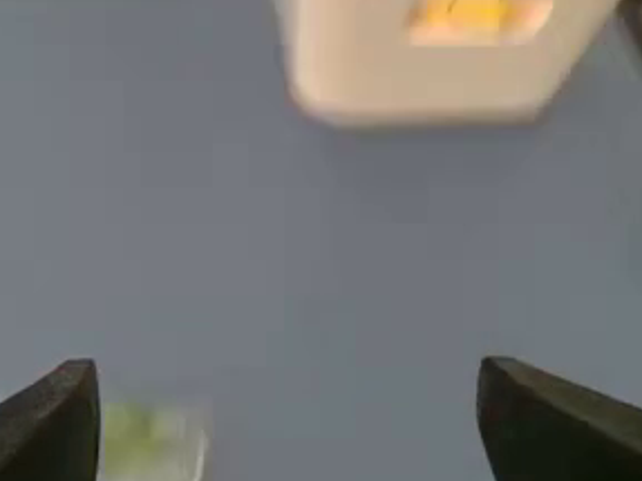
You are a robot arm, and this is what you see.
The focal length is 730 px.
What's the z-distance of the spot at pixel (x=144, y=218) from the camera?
That's 29.3 centimetres.
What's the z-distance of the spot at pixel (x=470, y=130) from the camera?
That's 34.8 centimetres.
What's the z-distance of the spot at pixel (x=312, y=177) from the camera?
That's 31.8 centimetres.
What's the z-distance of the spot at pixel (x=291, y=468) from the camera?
That's 23.9 centimetres.
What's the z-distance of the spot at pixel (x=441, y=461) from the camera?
That's 24.9 centimetres.
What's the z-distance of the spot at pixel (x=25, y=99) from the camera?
That's 32.5 centimetres.
